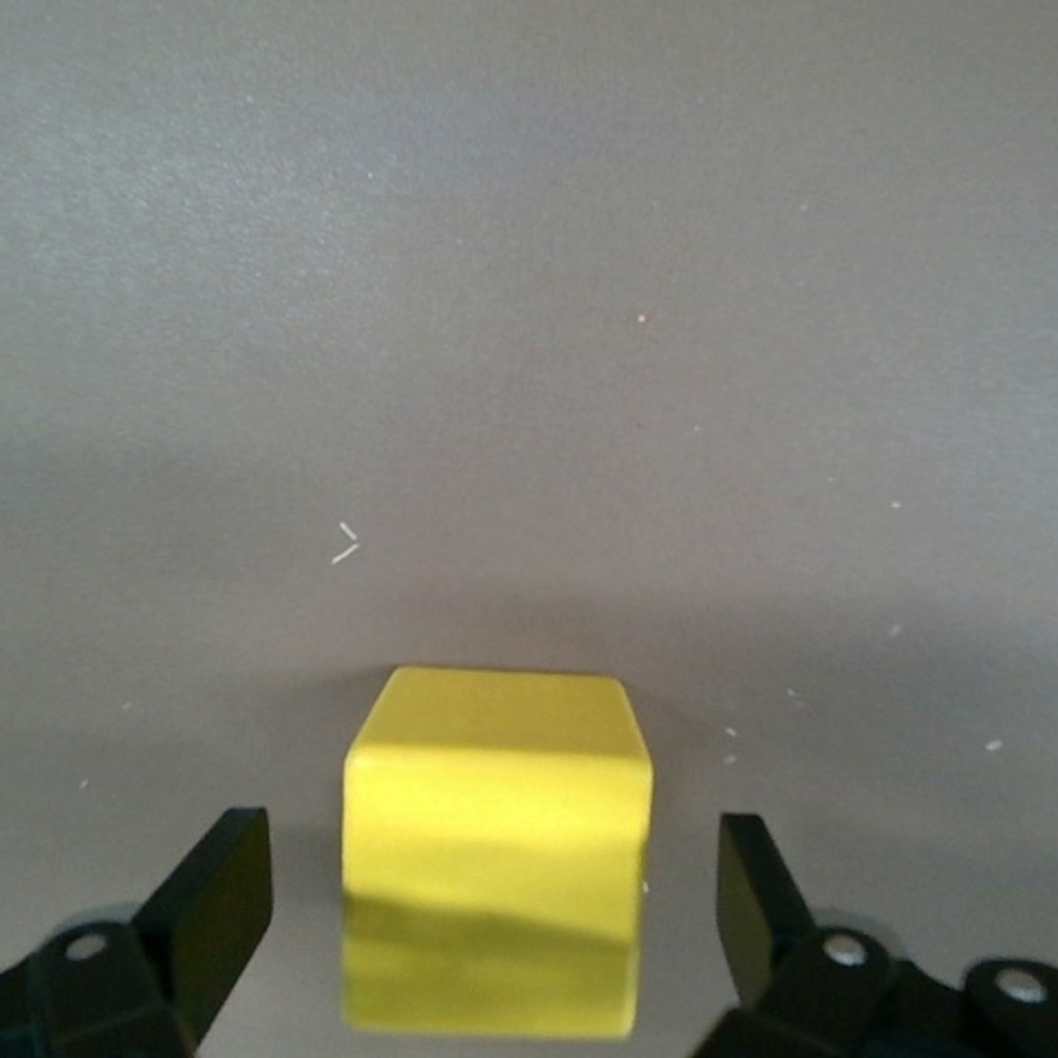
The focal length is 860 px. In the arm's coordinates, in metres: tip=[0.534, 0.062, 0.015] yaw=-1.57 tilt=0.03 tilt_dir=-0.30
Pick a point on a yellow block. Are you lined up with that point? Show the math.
Yellow block: at (494, 869)
Spot straight below the gripper: (502, 842)
Offset right in the image ≈ 0.000 m
Offset up in the image ≈ 0.008 m, after correcting for the viewing angle (in raw pixels, the point is below the landing spot)
Image right, in the arm's axes = (cos(yaw), sin(yaw)) = (cos(-1.57), sin(-1.57)) = (0.001, -1.000)
Image up, in the arm's axes = (-sin(yaw), cos(yaw)) = (1.000, 0.001)
Move = offset right · image right + offset up · image up = 0.000 · (0.001, -1.000) + 0.008 · (1.000, 0.001) = (0.008, 0.000) m
Target = tip + move = (0.534, 0.062) + (0.008, 0.000) = (0.542, 0.062) m
Distance to move = √(0.008² + 0.000²) = 0.008 m
Lined up (within 0.02 m)? 0.008 < 0.02, so yes
